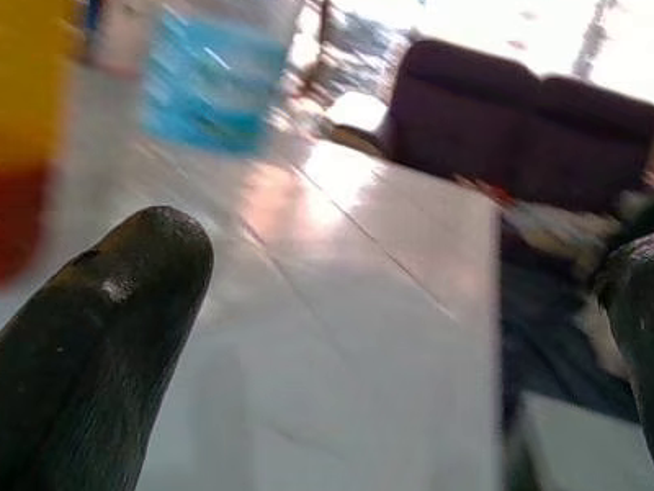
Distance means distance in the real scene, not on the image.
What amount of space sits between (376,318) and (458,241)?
0.207 meters

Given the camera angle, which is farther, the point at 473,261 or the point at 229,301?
the point at 473,261

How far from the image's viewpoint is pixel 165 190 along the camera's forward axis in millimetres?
300

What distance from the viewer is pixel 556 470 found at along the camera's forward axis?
1.018 metres

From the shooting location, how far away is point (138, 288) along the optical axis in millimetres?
77

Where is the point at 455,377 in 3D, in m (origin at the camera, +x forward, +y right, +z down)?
(0.361, 0.070, 0.071)

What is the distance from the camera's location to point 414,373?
353 millimetres

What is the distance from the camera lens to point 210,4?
0.878 feet

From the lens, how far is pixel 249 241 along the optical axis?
17.98 inches

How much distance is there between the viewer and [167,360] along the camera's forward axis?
89mm

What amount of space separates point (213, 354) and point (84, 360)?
0.257 m

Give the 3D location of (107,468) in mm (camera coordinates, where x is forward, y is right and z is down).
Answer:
(70, -23, 23)

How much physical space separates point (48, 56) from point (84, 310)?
0.823 feet

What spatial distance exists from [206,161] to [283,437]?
4.80 inches

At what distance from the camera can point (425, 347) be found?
38.5 centimetres

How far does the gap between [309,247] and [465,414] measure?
0.186m

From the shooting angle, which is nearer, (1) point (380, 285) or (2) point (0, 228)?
(2) point (0, 228)

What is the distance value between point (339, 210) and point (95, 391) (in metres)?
0.507

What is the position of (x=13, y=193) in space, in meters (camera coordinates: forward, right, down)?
(0.299, -0.140, -0.023)

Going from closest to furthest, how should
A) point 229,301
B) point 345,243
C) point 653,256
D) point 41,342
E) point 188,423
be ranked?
point 41,342 → point 653,256 → point 188,423 → point 229,301 → point 345,243

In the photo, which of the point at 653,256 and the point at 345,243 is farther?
the point at 345,243

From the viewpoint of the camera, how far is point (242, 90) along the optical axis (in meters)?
0.277

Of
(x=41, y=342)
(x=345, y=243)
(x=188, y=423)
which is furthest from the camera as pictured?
(x=345, y=243)
